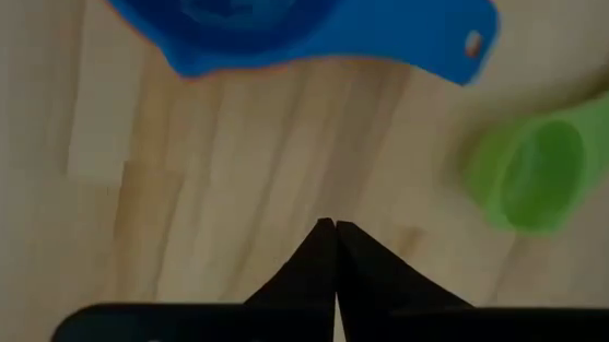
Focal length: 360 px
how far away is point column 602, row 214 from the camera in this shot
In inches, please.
Point column 602, row 214 is at a depth of 9.1 inches.
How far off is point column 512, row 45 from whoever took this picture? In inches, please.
Relative to the camera, point column 512, row 45 sits at a depth of 7.1 inches.
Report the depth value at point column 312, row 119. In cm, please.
The estimated depth of point column 312, row 119 from the camera is 17.0 centimetres.
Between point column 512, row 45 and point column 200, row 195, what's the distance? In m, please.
The straight-line distance between point column 512, row 45 and point column 200, row 195 is 0.174 metres.
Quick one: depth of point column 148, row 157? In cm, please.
From the viewpoint of this photo, point column 148, row 157 is 16.0 centimetres away.
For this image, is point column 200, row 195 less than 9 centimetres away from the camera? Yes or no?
No.
